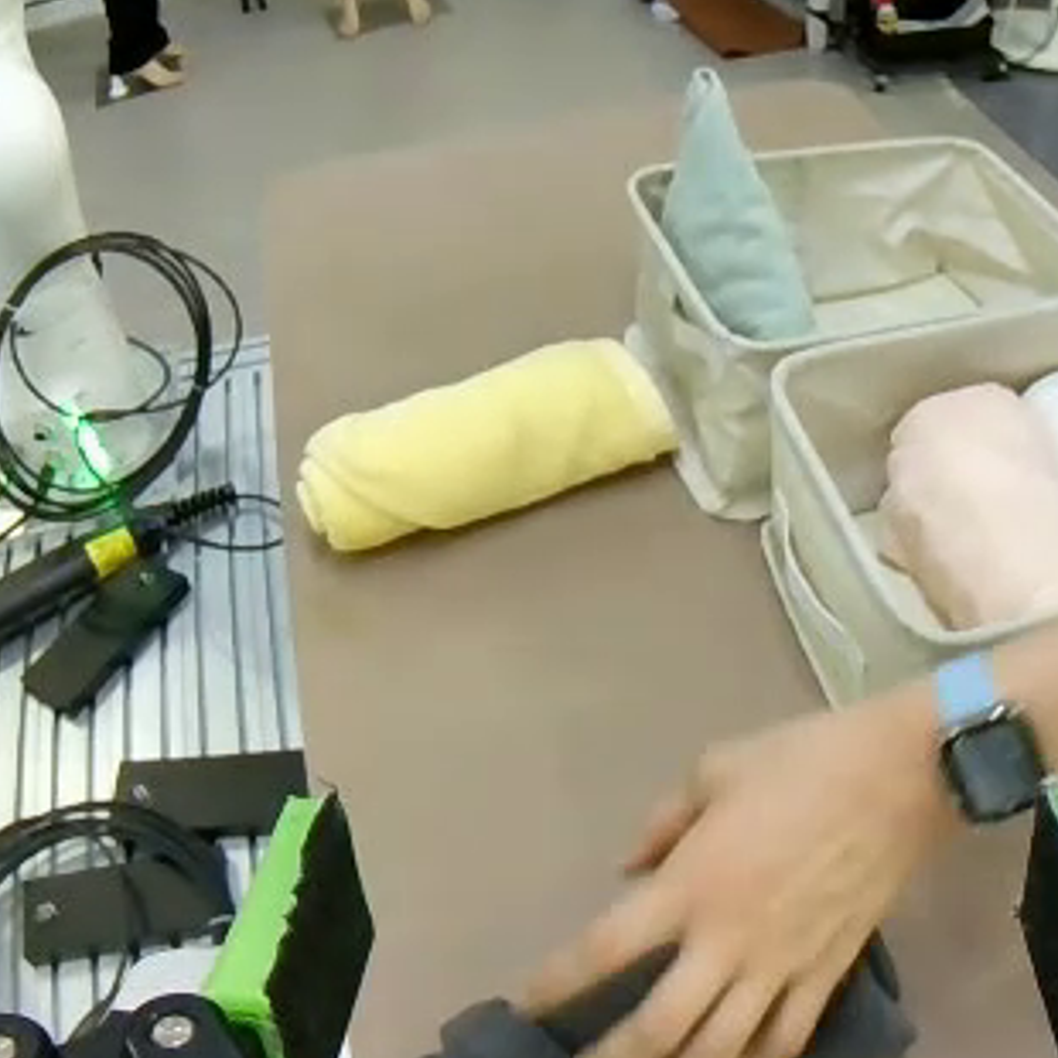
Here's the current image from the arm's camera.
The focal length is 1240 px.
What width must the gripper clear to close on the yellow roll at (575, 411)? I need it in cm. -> 8.2 centimetres
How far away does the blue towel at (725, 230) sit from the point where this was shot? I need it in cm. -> 78.0 centimetres
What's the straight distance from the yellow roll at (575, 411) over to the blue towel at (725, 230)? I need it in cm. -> 15.0 centimetres
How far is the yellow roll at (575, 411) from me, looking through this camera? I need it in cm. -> 75.5 centimetres
